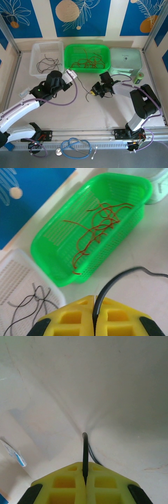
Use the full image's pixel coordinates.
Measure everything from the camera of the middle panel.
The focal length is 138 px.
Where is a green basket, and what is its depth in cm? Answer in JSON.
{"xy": [47, 243], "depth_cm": 49.6}
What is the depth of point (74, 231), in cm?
53.0
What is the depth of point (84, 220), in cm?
53.3
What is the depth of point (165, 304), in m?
0.284
